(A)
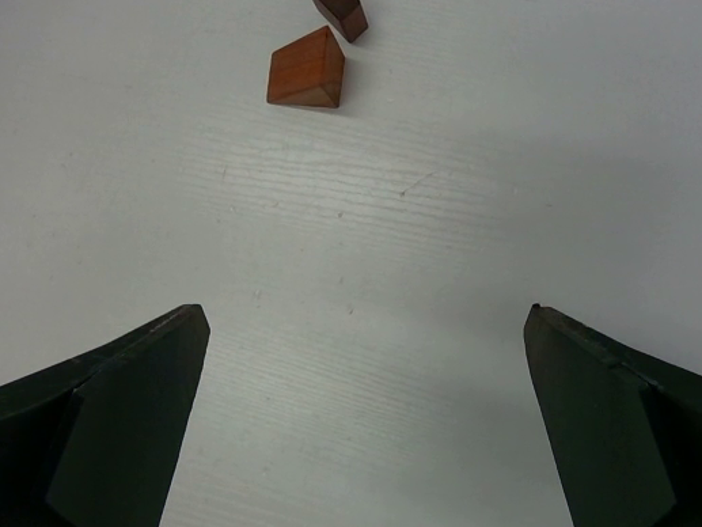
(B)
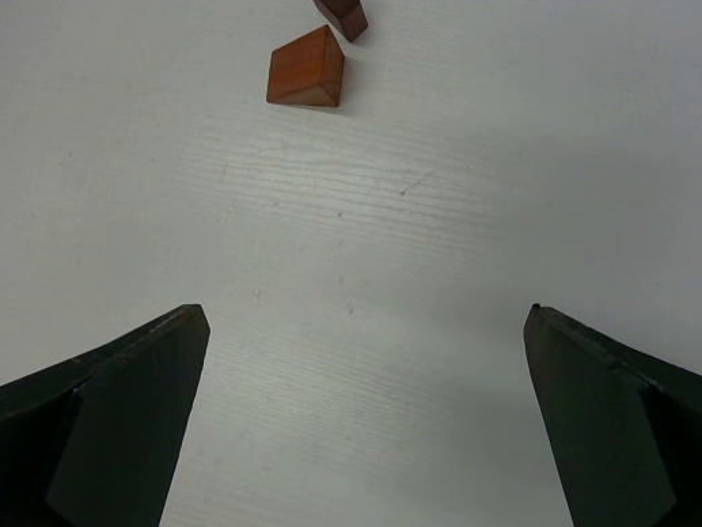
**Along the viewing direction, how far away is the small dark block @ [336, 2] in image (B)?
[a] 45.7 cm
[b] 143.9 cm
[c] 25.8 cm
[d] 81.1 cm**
c

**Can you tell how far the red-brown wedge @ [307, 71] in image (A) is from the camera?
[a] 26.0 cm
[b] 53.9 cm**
a

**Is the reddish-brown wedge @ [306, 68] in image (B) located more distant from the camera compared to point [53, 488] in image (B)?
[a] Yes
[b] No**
a

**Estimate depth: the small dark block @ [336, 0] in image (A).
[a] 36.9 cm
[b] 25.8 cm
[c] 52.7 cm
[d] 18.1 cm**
b

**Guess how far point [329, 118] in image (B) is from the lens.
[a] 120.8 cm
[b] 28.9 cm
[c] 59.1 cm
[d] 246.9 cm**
b

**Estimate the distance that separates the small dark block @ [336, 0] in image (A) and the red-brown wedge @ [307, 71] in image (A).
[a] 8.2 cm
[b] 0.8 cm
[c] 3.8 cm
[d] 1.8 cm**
c

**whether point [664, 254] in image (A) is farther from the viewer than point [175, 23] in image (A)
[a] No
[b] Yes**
a

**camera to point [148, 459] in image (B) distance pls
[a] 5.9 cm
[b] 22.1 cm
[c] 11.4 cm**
c

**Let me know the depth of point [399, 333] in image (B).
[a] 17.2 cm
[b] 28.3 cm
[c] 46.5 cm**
b

